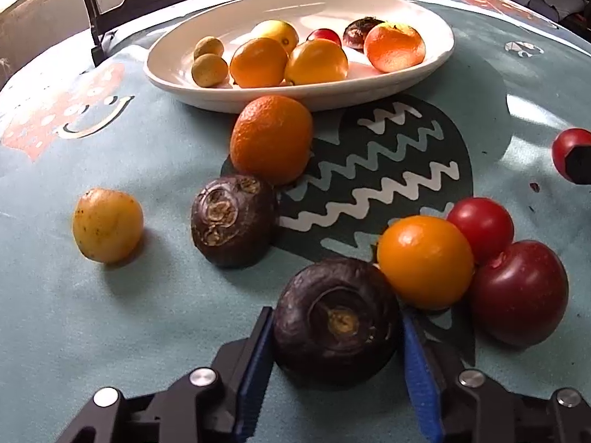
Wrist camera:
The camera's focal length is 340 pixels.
Prompt: How wide does the hand have to open to take the smaller orange fruit near column 425, row 262?
Options: 51 millimetres | 33 millimetres
Response: 33 millimetres

Prompt: Can you measure the dark wrinkled fruit near column 233, row 220 to the red tomato near column 481, row 228?
Options: 103 millimetres | 170 millimetres
Response: 103 millimetres

Prompt: Range to the red tomato?
Options: 128 millimetres | 248 millimetres
Response: 128 millimetres

Prompt: I'd like to know which is nearer the camera: the deep red plum or the small yellow fruit near column 107, row 225.
Options: the small yellow fruit | the deep red plum
Response: the deep red plum

Prompt: Depth reading at the dark wrinkled fruit near column 233, row 220?
Options: 464 millimetres | 137 millimetres | 308 millimetres | 205 millimetres
Response: 137 millimetres

